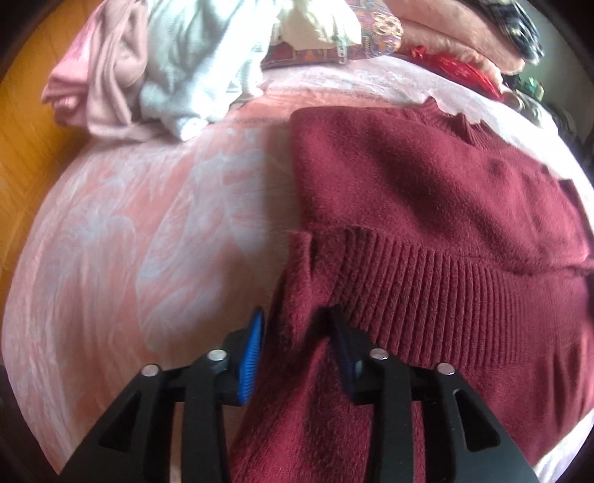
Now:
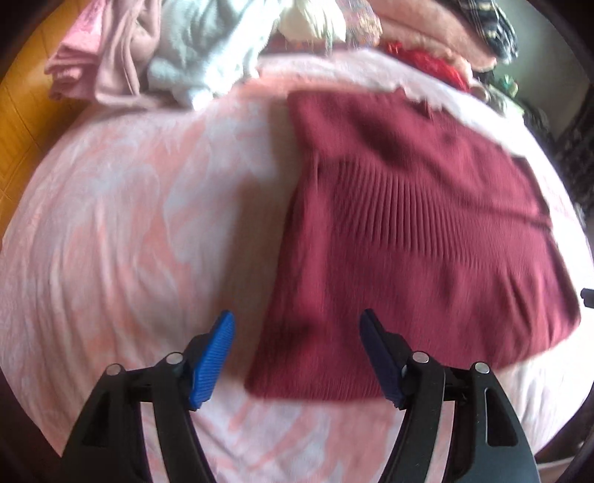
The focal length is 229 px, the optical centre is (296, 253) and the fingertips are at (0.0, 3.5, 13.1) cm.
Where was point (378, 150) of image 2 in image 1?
[407, 198]
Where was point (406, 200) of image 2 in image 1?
[443, 282]
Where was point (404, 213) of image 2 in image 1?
[438, 304]
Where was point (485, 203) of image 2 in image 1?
[541, 261]
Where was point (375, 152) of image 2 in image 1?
[403, 203]
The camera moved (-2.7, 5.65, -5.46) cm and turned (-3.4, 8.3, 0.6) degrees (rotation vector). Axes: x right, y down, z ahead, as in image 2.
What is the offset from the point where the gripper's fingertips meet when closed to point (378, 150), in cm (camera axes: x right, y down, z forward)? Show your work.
In image 1: (407, 198)
Lens distortion: too large to triangulate
Depth ≈ 20.7 cm
Right of the camera ≈ 8.4 cm
Down from the camera ≈ -10.5 cm
From the fingertips = (right, down, depth) - fingertips = (8.4, -10.5, 20.7) - (0.0, 3.5, 13.1) = (8.4, -14.0, 7.6) cm
Would the fingertips close on that exact spot? no
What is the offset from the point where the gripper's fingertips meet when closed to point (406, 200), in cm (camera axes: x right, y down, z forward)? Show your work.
In image 1: (443, 282)
Lens distortion: too large to triangulate
Depth ≈ 18.5 cm
Right of the camera ≈ 9.9 cm
Down from the camera ≈ -4.7 cm
From the fingertips = (right, down, depth) - fingertips = (9.9, -4.7, 18.5) - (0.0, 3.5, 13.1) = (9.9, -8.2, 5.4) cm
Would the fingertips close on that exact spot? no
